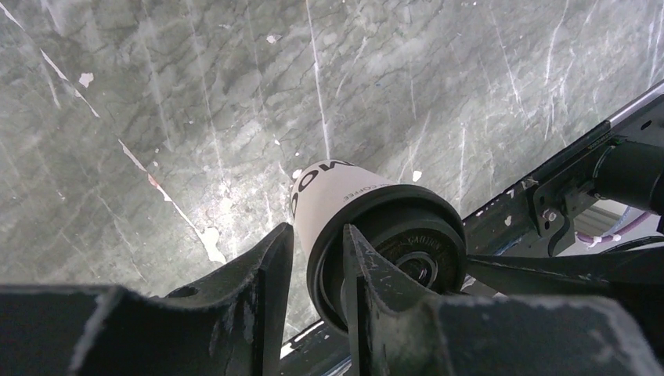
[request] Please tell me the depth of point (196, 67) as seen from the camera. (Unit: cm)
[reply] Roughly 21.2 cm.
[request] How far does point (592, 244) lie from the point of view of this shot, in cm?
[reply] 40.8 cm, roughly.
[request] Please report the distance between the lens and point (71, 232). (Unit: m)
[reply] About 0.220 m from the camera.
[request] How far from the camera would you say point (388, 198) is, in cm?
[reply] Approximately 16.1 cm.
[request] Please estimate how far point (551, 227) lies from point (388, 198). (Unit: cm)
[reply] Somewhere around 29.8 cm.
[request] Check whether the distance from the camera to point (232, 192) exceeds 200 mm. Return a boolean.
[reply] True
